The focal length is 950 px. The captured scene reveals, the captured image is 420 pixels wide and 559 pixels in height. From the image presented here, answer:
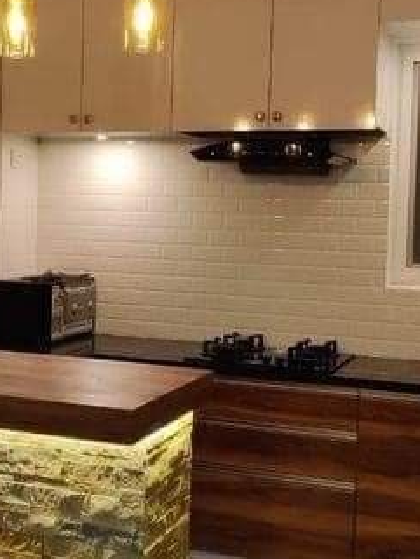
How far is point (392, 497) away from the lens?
146 inches

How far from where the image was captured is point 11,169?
4.52 meters

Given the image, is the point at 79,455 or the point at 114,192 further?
the point at 114,192

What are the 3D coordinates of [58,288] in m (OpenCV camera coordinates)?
(-0.67, 0.04, 4.20)

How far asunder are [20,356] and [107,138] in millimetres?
1950

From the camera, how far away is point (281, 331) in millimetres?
4355

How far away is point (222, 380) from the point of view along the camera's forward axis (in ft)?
12.9

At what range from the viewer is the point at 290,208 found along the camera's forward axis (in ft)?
14.1

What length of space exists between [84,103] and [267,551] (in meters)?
2.06

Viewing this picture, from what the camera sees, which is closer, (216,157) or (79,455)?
(79,455)

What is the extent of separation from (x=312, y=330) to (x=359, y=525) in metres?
0.91

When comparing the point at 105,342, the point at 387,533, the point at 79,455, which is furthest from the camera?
the point at 105,342

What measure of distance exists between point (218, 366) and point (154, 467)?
1.55 meters

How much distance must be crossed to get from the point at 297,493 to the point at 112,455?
160cm

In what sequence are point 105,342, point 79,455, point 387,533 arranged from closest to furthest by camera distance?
point 79,455, point 387,533, point 105,342

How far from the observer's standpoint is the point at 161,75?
4095 mm

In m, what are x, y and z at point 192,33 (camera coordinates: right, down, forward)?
(-0.08, -1.05, 4.04)

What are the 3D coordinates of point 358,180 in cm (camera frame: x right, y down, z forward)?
(64, -43, 422)

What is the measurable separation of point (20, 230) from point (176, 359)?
1140 mm

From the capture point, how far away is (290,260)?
432 centimetres

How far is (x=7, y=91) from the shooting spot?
14.3ft

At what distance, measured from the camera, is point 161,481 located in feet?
8.10

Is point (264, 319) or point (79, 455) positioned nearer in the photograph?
point (79, 455)
